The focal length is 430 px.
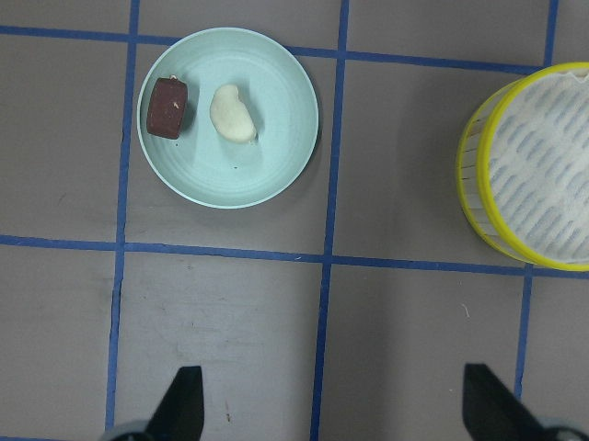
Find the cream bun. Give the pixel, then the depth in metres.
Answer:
(233,114), 0.452 metres

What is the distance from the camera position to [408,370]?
505 millimetres

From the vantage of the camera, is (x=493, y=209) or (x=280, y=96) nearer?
(x=493, y=209)

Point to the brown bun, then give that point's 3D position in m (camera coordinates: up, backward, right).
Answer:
(168, 107), at (0.118, -0.449, -0.137)

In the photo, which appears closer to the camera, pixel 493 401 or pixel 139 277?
pixel 493 401

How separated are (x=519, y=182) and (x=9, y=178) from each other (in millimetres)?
577

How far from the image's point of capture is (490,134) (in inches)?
17.07

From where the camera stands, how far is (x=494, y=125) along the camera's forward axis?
0.434 m

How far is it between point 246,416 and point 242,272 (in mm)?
171

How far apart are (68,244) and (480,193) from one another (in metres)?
0.462

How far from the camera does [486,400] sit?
0.127 metres

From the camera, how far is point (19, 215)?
0.489m

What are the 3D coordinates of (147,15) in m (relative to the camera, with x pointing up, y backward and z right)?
(0.236, -0.489, -0.174)

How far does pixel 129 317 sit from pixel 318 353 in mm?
225

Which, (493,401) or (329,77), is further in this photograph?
(329,77)

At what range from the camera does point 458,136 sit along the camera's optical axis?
0.501m

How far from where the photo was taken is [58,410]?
0.495 metres

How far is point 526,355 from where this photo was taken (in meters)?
0.509

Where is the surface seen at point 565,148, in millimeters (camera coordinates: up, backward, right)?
(80, -472, 297)
